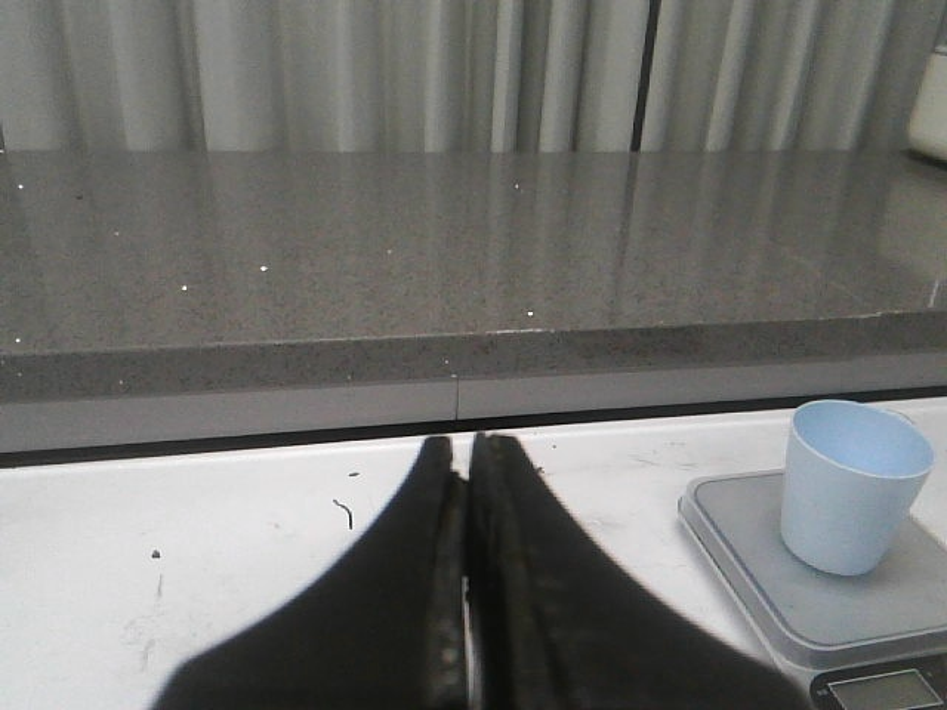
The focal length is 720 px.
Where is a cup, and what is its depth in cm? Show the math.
Location: (855, 499)
Endpoints: (840, 574), (868, 405)
Size in the image = sqrt((868 - 840)^2 + (574 - 405)^2) = 171 px
Physical size: about 10.2 cm
Depth = focal length * physical size / size in the image = 720 * 10.2 / 171 = 42.9 cm
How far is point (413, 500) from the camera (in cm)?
9.5
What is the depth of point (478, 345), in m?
0.584
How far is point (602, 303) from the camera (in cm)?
63.7
